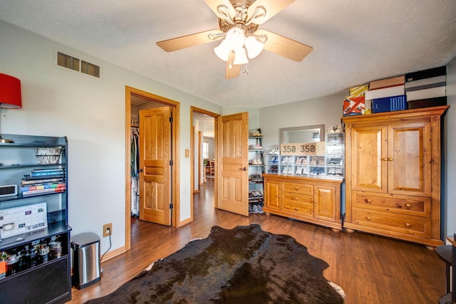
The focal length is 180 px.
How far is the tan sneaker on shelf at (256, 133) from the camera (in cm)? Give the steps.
Opposite edges: (248, 134), (262, 134)
Real span ≈ 30.9 cm
Span in pixels = 262 - 248 = 14 px
Distance from the camera = focal length × real span / span in pixels = 180 × 30.9 / 14 = 397.3 cm
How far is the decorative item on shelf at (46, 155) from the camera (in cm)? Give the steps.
Opposite edges: (35, 156), (61, 155)
Real span ≈ 23.0 cm
Span in pixels = √((61 - 35)² + (156 - 155)²) = 26 px
Distance from the camera = focal length × real span / span in pixels = 180 × 23.0 / 26 = 159.2 cm
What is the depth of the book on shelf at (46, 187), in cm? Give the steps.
Opposite edges: (21, 187), (65, 186)
Real span ≈ 38.0 cm
Span in pixels = √((65 - 21)² + (187 - 186)²) = 44 px
Distance from the camera = focal length × real span / span in pixels = 180 × 38.0 / 44 = 155.5 cm
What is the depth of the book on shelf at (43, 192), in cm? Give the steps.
Opposite edges: (21, 194), (65, 189)
Real span ≈ 37.8 cm
Span in pixels = √((65 - 21)² + (194 - 189)²) = 44 px
Distance from the camera = focal length × real span / span in pixels = 180 × 37.8 / 44 = 154.6 cm
